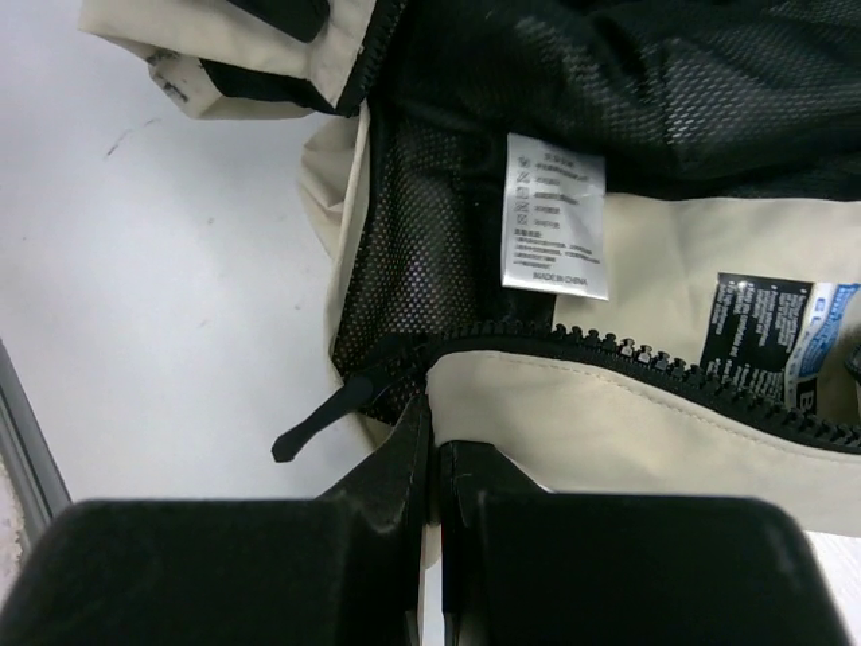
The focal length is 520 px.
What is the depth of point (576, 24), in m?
0.16
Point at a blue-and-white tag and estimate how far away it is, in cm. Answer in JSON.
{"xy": [815, 343], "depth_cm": 19.1}
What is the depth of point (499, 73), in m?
0.17
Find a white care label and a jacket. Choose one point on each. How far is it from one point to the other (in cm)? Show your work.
White care label: at (553, 216), depth ≈ 18.5 cm
Jacket: at (606, 417), depth ≈ 11.6 cm
Difference across the image ≈ 6.0 cm
Depth difference = 18.5 - 11.6 = 6.9 cm
Total distance = sqrt(difference across the image^2 + depth difference^2) = sqrt(6.0^2 + 6.9^2) = 9.1 cm
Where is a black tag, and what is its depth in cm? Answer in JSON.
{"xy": [754, 323], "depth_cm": 19.2}
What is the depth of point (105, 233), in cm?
33.0
